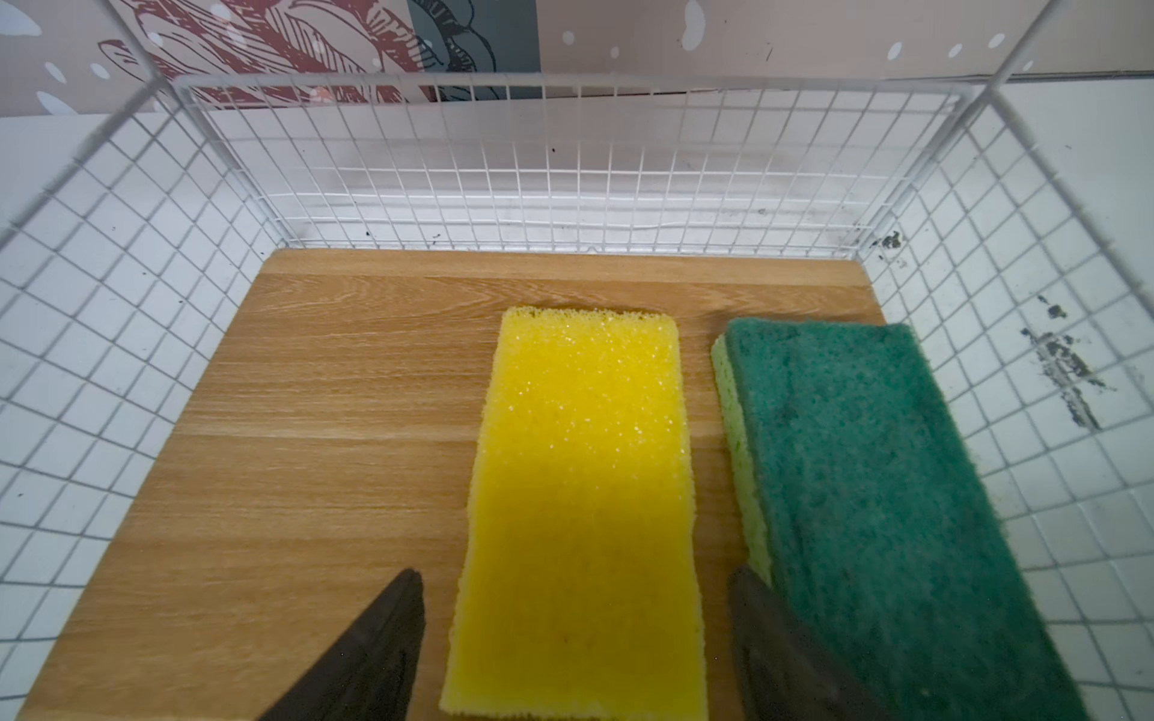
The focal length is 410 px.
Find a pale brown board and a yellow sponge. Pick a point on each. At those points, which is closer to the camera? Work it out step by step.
Pale brown board: pixel (306, 489), depth ≈ 14.2 cm
Yellow sponge: pixel (574, 637), depth ≈ 10.5 cm
Comparison: 10.5 < 14.2
Closer to the camera: yellow sponge
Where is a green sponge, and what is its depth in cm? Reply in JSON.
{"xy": [867, 512], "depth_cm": 12.0}
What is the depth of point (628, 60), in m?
0.31
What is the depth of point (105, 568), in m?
0.13
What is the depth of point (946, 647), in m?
0.10
